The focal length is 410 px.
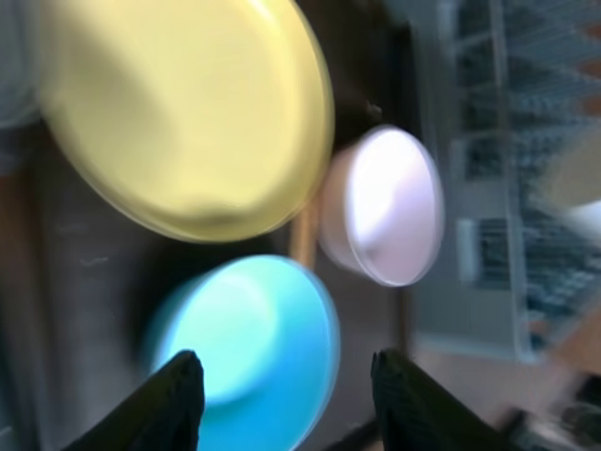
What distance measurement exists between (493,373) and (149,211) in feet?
1.627

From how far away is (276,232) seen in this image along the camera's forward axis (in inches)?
11.73

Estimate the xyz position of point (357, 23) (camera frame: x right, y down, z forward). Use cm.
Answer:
(5.0, -18.1, 36.5)

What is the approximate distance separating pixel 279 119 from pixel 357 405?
0.813 ft

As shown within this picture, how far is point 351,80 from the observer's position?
358 millimetres

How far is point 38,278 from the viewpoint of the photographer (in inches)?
7.65

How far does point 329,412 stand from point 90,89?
11.34 inches

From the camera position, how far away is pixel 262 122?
290 millimetres

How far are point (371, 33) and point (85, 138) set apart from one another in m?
0.279

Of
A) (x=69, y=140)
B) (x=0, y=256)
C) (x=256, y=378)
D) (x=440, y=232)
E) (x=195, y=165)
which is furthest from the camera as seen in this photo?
(x=440, y=232)

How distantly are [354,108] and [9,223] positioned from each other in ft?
0.899

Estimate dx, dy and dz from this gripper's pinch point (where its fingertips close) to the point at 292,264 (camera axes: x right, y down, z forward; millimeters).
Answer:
(0, -10, 148)

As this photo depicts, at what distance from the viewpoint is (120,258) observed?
0.222 m

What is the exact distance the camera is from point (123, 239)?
0.224 m

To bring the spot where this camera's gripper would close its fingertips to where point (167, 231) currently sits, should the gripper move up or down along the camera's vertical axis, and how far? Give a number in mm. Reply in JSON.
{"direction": "up", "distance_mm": 31}

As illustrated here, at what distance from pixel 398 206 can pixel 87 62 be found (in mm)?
263

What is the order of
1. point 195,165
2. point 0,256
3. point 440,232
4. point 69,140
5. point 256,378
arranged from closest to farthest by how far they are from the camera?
point 0,256
point 69,140
point 195,165
point 256,378
point 440,232

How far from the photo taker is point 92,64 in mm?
214

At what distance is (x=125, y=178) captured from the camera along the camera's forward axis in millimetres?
222

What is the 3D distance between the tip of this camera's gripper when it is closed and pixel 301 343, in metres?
0.184

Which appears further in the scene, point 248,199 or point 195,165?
point 248,199

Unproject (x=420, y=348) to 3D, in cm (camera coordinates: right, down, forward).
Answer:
(12.2, 12.7, 42.3)

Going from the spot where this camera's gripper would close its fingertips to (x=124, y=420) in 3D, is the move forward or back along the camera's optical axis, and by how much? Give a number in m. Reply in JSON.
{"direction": "back", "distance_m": 0.035}

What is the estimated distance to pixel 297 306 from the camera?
26.9 centimetres

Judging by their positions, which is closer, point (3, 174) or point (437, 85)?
point (3, 174)

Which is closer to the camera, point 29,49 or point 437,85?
point 29,49

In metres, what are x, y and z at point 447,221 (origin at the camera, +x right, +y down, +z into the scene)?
(0.135, -0.004, 0.382)
